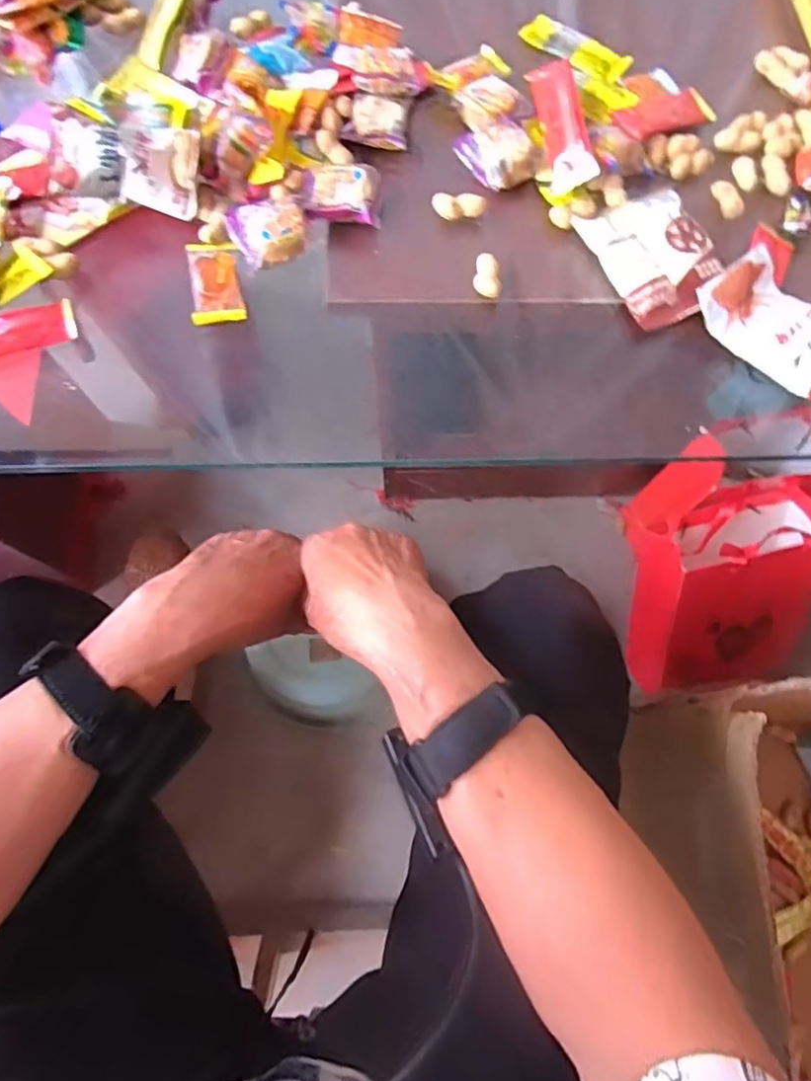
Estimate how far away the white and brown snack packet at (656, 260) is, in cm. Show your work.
Edge pixels: (622, 203), (694, 314)
Physical size: about 9.8 cm
Size in pixels = sqrt((694 - 622)^2 + (314 - 203)^2) = 132 px
Focal length: about 630 px
Depth = focal length * physical size / size in pixels = 630 * 9.8 / 132 = 46.8 cm
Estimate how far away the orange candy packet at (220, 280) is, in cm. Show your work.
Edge pixels: (211, 244), (220, 324)
Physical size: about 5.7 cm
Size in pixels = sqrt((220 - 211)^2 + (324 - 244)^2) = 81 px
Depth = focal length * physical size / size in pixels = 630 * 5.7 / 81 = 44.3 cm
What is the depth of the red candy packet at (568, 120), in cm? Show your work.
Edge pixels: (543, 65), (579, 187)
Physical size: about 9.8 cm
Size in pixels = sqrt((579 - 543)^2 + (187 - 65)^2) = 127 px
Depth = focal length * physical size / size in pixels = 630 * 9.8 / 127 = 48.6 cm
